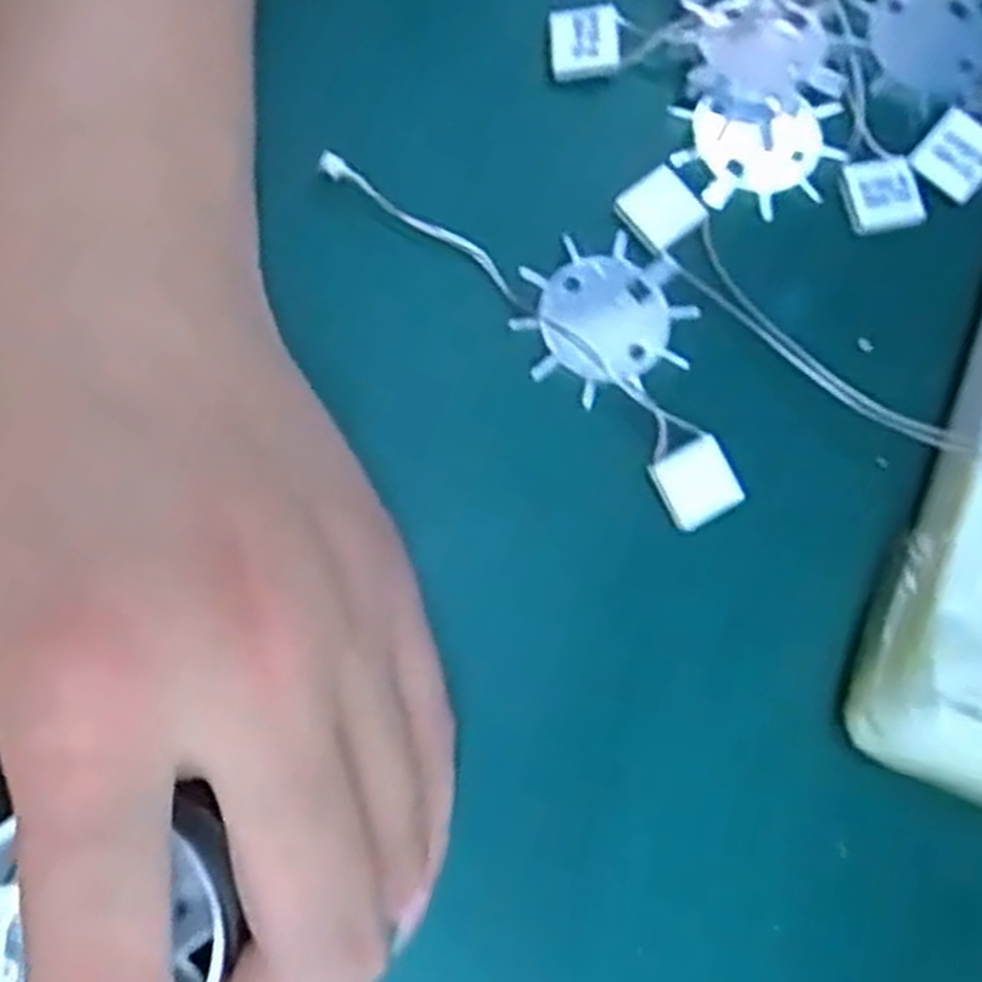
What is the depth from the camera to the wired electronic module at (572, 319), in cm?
24.1
